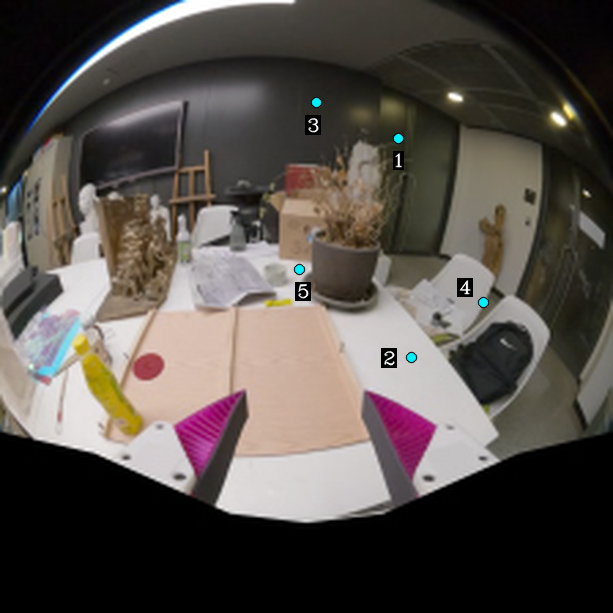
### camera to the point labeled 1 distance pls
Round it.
251 centimeters.

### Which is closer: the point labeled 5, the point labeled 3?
The point labeled 5.

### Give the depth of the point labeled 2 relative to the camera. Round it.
60 centimeters.

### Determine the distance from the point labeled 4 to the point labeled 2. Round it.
92 centimeters.

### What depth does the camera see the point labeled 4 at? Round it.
112 centimeters.

